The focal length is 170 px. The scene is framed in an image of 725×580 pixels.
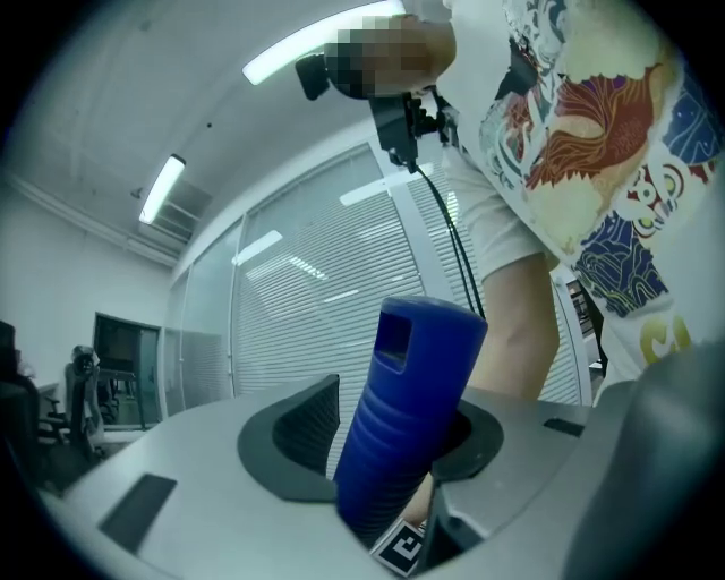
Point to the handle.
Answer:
(414, 397)

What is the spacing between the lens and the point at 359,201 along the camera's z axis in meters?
0.886

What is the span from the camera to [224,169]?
1.819m

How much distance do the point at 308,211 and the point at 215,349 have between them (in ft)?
4.041

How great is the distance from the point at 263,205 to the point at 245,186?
28.67 inches

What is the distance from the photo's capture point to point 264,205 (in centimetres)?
128.6

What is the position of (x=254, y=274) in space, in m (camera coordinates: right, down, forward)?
(-0.772, -0.115, 1.051)

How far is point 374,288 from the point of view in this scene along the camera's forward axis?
0.719 metres

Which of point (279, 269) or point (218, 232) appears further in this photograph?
point (218, 232)

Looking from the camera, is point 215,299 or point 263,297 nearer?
point 263,297

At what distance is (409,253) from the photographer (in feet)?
2.300

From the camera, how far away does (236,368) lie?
35.31 inches

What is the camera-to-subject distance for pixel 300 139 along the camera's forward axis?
1.411 metres

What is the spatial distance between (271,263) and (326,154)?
952mm

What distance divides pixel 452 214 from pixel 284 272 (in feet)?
3.029

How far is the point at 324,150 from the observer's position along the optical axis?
1.158 metres

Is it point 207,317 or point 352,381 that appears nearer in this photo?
point 352,381

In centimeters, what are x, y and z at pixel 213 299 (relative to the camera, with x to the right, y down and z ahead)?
(-132.3, 7.0, 119.0)
